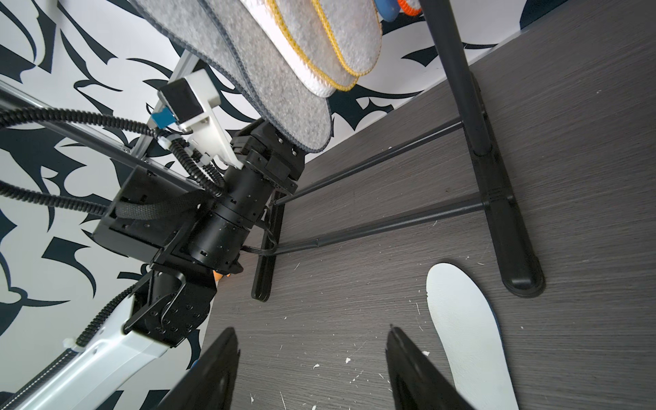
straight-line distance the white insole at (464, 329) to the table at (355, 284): 19 cm
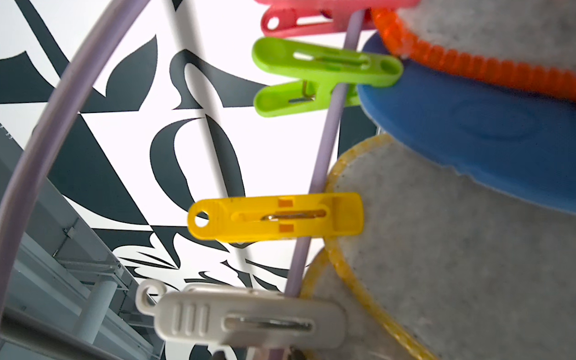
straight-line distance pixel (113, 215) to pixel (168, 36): 36 cm
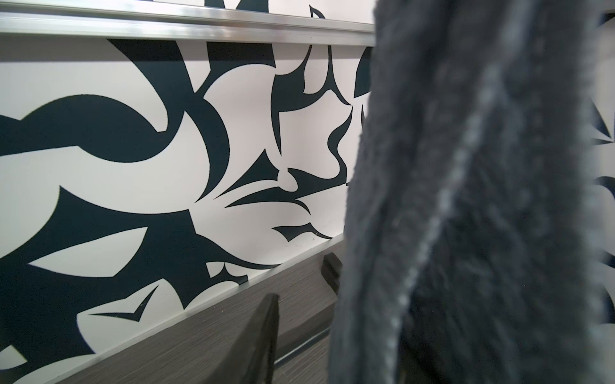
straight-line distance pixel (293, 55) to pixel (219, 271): 38 cm
